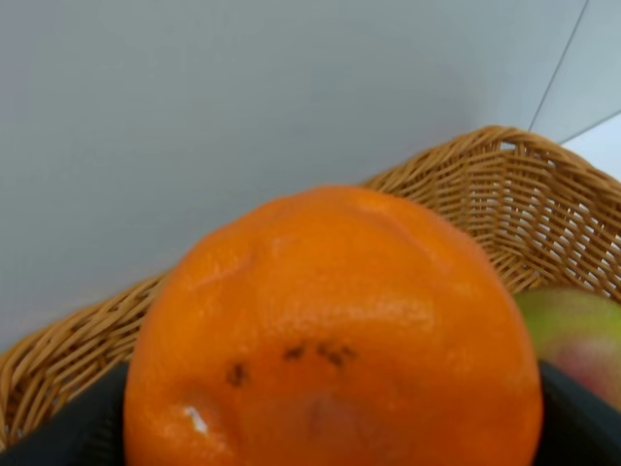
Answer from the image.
Of the two, the spot at pixel (387, 70) and the spot at pixel (25, 15), the one nearest the camera is the spot at pixel (25, 15).
In the real scene, the spot at pixel (387, 70) and the spot at pixel (359, 47) are separated by 2.6 cm, point to point.
Given the spot at pixel (155, 247) and the spot at pixel (40, 189), the farther one from the lens is the spot at pixel (155, 247).
The spot at pixel (186, 199) is at a depth of 28.0 cm.
The camera sees the spot at pixel (604, 183) at a depth of 30.7 cm.
The depth at the spot at pixel (359, 47) is 27.6 cm.
